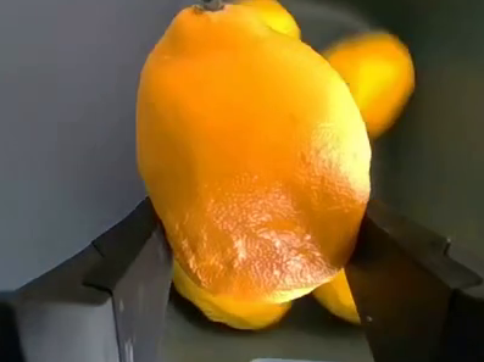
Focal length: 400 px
How wide is the yellow-orange lemon from the gripper's point of view (centimeters)? Round it. Format: JSON
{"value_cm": 5}
Guess how far the yellow-orange lemon is from the lens. Report lengths in centimeters. Round it. Format: JSON
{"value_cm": 8}
